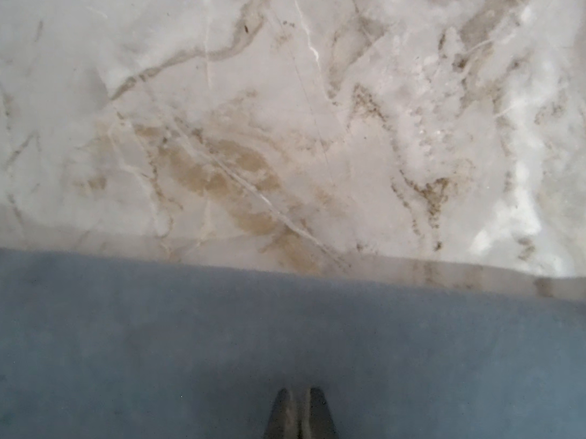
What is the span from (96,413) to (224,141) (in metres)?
0.081

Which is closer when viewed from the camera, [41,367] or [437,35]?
[41,367]

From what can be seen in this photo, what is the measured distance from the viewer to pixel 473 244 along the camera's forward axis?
0.375ft

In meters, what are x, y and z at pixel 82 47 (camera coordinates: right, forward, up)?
(-0.070, 0.121, 0.054)

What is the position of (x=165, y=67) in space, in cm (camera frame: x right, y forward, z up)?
(-4.3, 12.1, 4.7)

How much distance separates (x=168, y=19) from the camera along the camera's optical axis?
0.404 ft

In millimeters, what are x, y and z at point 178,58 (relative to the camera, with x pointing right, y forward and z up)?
(-38, 121, 51)

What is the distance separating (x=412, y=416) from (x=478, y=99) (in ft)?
0.318

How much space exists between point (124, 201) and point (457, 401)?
112mm

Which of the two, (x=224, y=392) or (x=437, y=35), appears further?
(x=437, y=35)

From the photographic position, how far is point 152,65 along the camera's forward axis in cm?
12.1

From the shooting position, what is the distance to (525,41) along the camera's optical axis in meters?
0.125

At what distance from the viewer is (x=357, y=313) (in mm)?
105

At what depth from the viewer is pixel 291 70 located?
0.121 m

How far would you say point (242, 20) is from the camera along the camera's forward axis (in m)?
0.124

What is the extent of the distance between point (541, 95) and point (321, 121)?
78mm

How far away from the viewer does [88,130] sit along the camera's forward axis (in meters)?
0.117

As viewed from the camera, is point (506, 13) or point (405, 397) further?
point (506, 13)

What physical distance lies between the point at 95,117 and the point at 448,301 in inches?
4.81

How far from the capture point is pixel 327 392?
0.338 feet

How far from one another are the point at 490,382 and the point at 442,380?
1.4 centimetres
